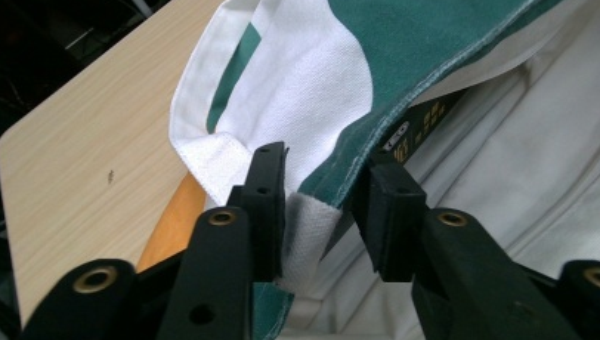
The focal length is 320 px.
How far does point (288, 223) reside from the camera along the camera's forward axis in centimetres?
9.5

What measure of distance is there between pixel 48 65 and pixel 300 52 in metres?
1.770

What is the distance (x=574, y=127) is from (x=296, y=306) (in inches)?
6.77

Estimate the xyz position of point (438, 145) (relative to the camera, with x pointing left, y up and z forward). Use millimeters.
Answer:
(-88, 16, 204)

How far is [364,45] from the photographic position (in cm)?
13.4

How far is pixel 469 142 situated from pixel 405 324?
109 millimetres

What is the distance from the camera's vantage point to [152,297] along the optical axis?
66 mm

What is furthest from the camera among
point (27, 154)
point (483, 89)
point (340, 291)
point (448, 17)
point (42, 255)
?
point (27, 154)

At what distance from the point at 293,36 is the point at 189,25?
0.292m

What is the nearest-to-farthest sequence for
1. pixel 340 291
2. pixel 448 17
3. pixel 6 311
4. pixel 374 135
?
pixel 374 135 → pixel 448 17 → pixel 340 291 → pixel 6 311

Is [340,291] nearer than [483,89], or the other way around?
[340,291]

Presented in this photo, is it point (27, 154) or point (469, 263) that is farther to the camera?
point (27, 154)

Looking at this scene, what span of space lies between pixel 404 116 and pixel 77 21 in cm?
218.8

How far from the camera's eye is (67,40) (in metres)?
1.765

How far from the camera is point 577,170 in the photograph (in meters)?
0.150

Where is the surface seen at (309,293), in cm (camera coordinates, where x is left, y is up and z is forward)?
(-0.6, -7.2, 18.7)

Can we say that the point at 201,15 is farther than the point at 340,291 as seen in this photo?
Yes

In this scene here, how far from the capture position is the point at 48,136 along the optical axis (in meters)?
0.370

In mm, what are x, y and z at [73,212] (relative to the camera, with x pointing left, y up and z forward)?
(208, -39, 292)

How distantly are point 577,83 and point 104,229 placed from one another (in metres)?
0.338

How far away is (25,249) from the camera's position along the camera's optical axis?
28.7cm

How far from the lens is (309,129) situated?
0.133 meters

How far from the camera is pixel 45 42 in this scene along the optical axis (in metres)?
1.172
